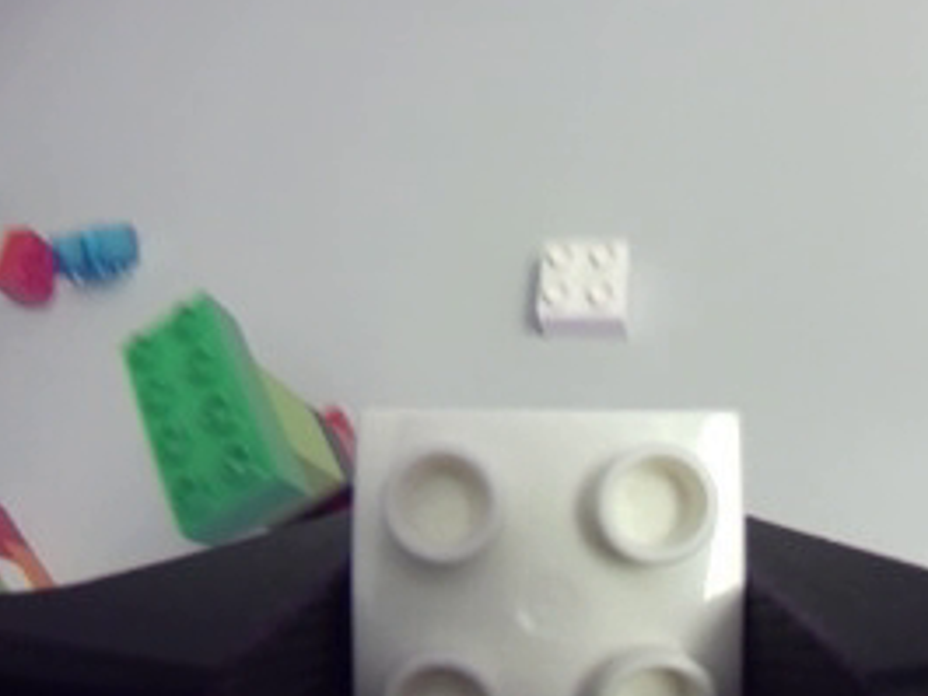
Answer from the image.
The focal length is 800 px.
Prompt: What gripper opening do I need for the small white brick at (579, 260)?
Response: 3 cm.

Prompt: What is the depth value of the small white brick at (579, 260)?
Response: 29 cm.

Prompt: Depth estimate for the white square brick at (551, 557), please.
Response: 7 cm.

